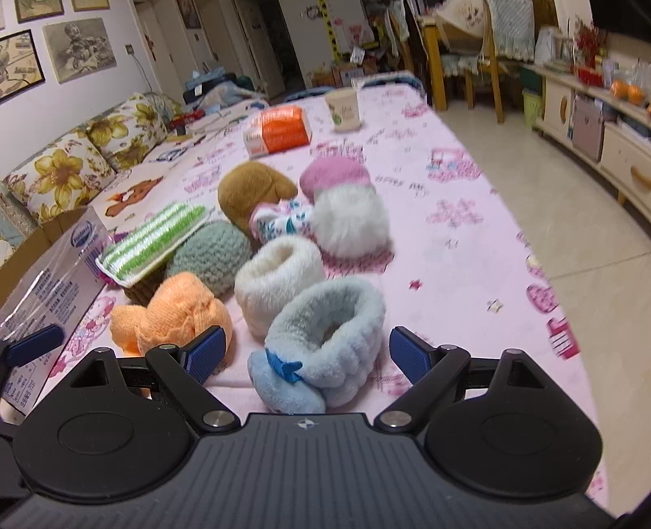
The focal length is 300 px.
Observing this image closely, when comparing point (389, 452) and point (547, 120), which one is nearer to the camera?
point (389, 452)

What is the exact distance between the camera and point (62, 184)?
2.824 feet

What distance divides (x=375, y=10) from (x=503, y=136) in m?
2.708

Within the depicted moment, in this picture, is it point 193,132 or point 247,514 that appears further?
point 193,132

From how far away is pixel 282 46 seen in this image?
132.00 inches

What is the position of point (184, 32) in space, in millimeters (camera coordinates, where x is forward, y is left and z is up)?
(1976, 1129, 2070)

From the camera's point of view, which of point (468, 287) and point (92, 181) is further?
point (92, 181)

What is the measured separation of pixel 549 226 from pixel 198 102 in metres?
1.960

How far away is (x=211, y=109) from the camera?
1.618m

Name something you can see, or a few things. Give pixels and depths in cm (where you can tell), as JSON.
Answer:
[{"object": "brown plush", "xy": [252, 191]}, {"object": "green knitted hat", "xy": [212, 256]}, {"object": "plastic bag", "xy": [44, 293]}, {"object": "paper cup", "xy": [344, 109], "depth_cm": 46.8}, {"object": "floral sofa", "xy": [81, 162], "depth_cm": 96.3}, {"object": "green-striped cloth", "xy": [150, 243]}]

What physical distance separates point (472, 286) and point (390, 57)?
3610 mm

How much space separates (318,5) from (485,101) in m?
2.406

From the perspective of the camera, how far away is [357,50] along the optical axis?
2.878 metres

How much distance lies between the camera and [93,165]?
102.4cm

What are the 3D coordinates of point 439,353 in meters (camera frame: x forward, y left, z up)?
(0.094, -0.045, -0.032)

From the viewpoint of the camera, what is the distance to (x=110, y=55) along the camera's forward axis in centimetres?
125.2

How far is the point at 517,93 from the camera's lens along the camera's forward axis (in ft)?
3.963

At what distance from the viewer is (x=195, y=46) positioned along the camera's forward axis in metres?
2.149
